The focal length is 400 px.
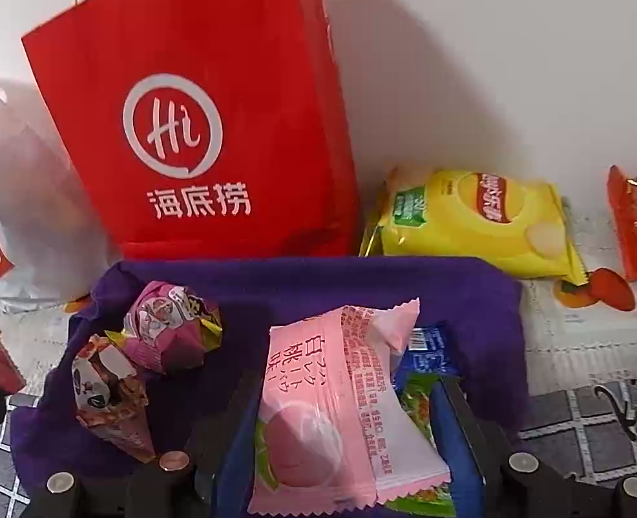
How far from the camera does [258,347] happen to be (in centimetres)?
28.9

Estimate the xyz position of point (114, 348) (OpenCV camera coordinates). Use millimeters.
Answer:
(-132, 55, 228)

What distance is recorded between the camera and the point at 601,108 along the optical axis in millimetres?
301

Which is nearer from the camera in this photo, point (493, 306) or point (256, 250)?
point (493, 306)

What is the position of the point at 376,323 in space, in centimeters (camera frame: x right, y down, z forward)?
(1.8, 2.0, 12.1)

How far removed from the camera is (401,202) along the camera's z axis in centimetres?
32.1

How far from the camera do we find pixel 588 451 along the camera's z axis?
0.589 feet

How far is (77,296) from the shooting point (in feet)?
1.235

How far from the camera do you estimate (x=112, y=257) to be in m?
0.379

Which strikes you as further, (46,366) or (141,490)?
(46,366)

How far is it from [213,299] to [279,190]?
0.116 m

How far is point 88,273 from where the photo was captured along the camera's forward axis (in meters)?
0.367

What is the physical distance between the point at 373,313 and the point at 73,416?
265mm

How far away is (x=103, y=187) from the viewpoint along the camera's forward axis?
30.8 centimetres

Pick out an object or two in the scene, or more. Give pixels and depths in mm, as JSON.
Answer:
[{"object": "yellow chip bag", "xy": [477, 219], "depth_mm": 303}]

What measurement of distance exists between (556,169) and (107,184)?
42.8 cm

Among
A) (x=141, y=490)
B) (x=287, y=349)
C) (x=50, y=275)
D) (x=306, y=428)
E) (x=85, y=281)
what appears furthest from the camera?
(x=85, y=281)

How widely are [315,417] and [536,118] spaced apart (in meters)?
0.357
